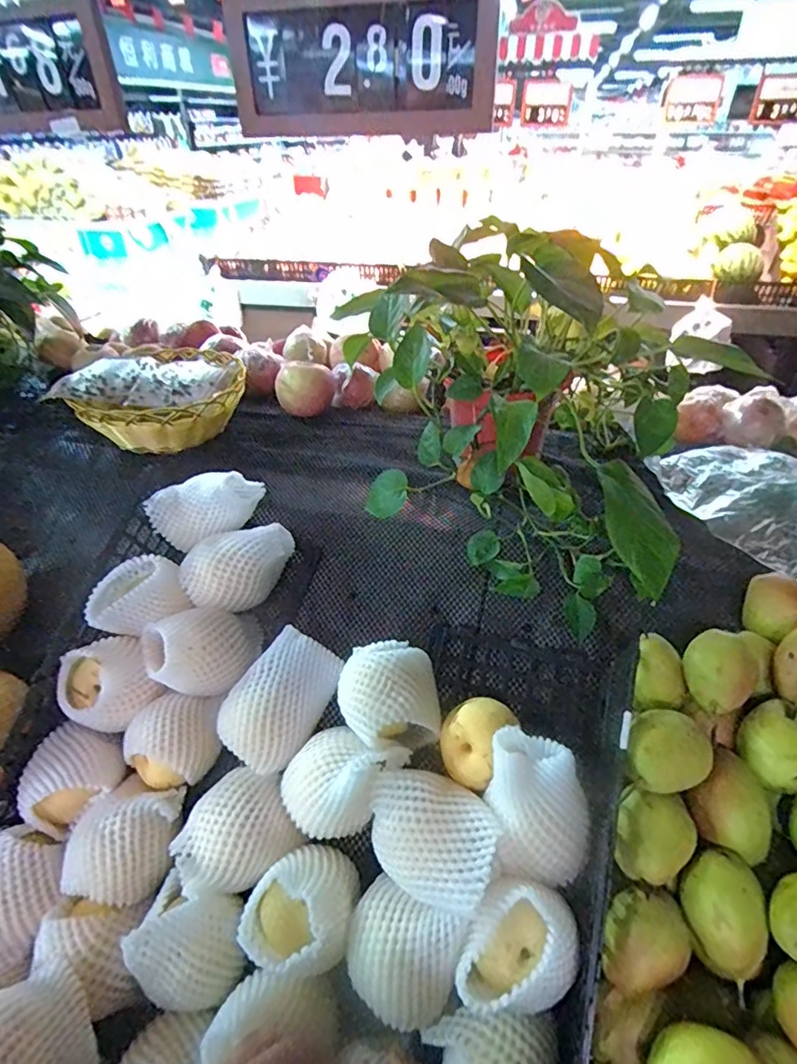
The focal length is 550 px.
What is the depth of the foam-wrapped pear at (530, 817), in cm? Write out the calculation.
Endpoints: (519, 727), (551, 888)
Physical size ≈ 13.8 cm
Apparent size = √((551 − 519)² + (888 − 727)²) = 164 px
Depth = focal length × physical size ÷ apparent size = 550 × 13.8 ÷ 164 = 46.3 cm
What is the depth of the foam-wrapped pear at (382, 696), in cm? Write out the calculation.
Endpoints: (384, 641), (384, 749)
Physical size ≈ 10.5 cm
Apparent size = 749 − 641 = 108 px
Depth = focal length × physical size ÷ apparent size = 550 × 10.5 ÷ 108 = 53.5 cm
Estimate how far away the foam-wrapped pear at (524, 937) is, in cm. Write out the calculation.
Endpoints: (517, 878), (517, 1012)
Physical size ≈ 10.0 cm
Apparent size = 1012 − 878 = 134 px
Depth = focal length × physical size ÷ apparent size = 550 × 10.0 ÷ 134 = 41.0 cm
